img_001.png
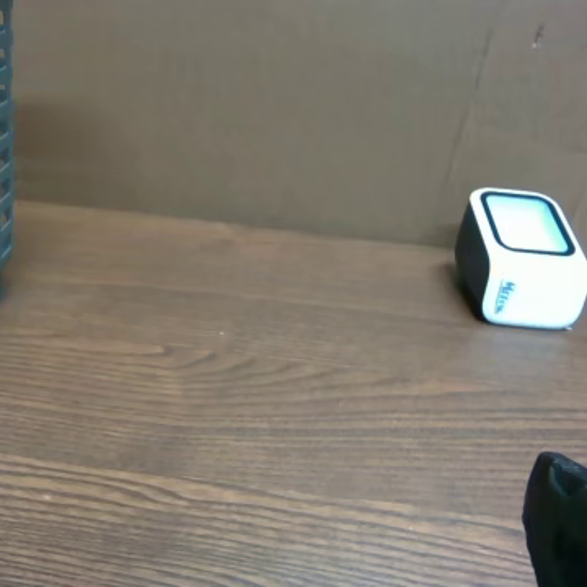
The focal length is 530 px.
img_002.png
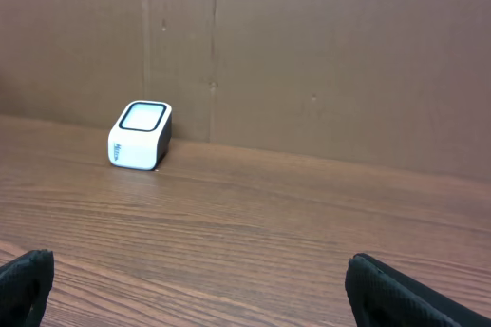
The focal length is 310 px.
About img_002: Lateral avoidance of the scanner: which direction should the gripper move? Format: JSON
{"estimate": "right"}

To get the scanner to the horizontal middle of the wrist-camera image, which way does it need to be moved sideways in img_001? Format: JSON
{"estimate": "left"}

